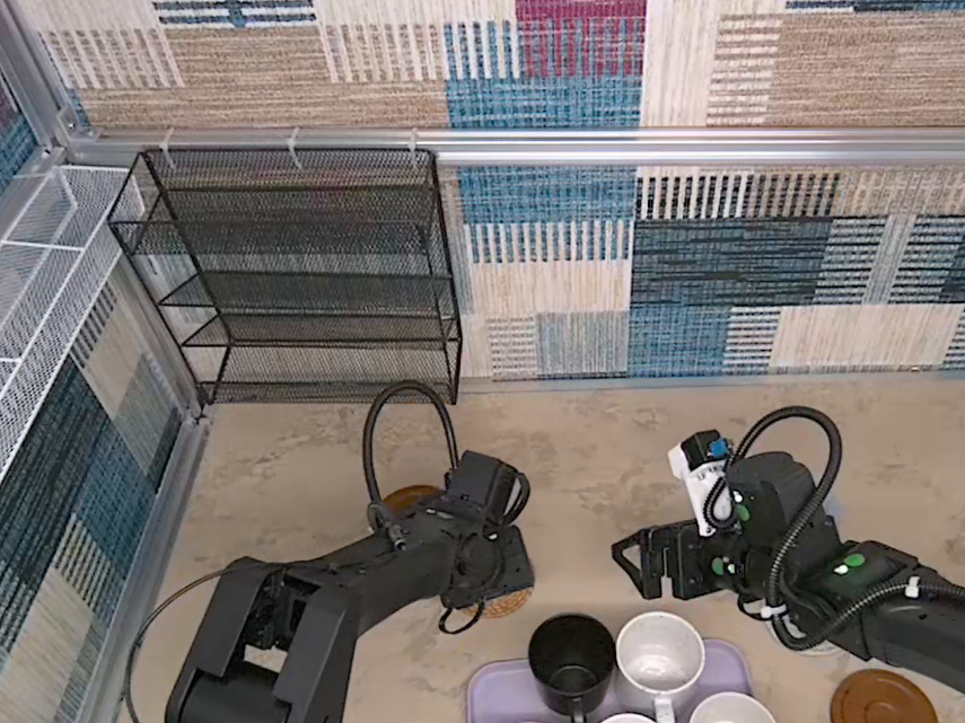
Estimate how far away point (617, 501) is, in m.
1.101
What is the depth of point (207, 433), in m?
1.204
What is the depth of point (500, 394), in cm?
122.7
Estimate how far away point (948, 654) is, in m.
0.569
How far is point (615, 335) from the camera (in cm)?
121.6
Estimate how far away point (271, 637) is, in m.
0.574
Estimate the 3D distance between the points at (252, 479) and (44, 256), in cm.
36.0
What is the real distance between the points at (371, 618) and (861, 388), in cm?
85.7
